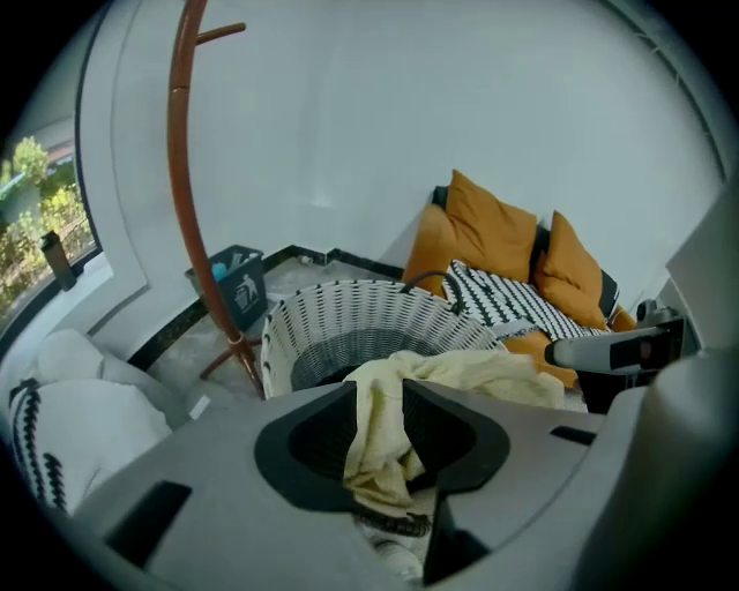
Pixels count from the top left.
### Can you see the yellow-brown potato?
no

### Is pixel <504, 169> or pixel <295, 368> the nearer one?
pixel <295, 368>

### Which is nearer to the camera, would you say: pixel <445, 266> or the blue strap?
no blue strap in this image

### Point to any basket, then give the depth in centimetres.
<345, 319>, 38 cm

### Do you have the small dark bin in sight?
yes

